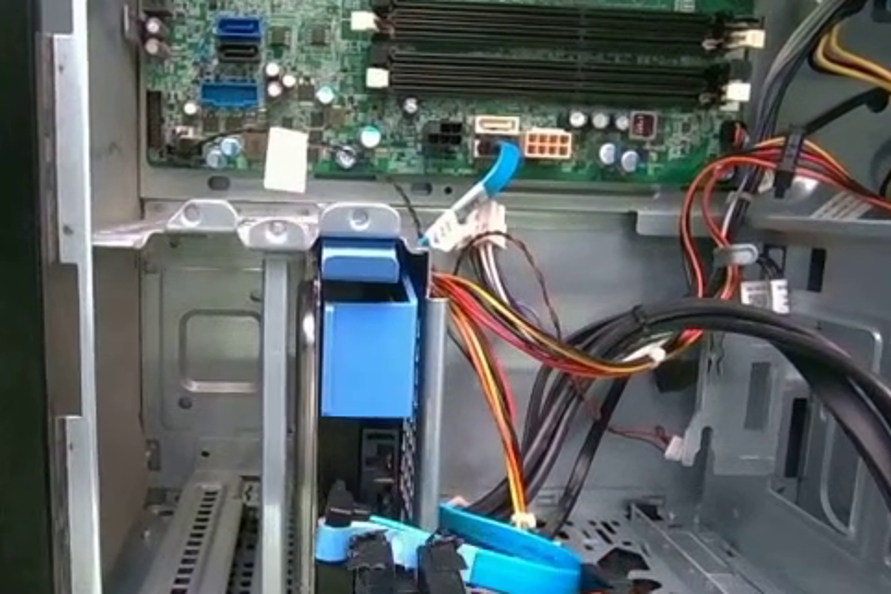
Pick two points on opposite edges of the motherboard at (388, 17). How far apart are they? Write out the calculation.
Real size ~ 24.5 cm
Edges: (141, 16), (751, 20)
Size in pixels = sqrt((751 - 141)**2 + (20 - 16)**2) = 610 px
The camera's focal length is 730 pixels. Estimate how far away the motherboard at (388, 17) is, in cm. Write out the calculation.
Depth = focal length * real size / size in pixels = 730 * 24.5 / 610 = 29.3 cm
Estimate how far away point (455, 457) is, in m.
0.335
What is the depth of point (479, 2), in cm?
29.1
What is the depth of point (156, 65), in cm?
29.4
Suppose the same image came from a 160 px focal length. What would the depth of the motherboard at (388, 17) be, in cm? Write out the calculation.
Depth = focal length * real size / size in pixels = 160 * 24.5 / 610 = 6.4 cm
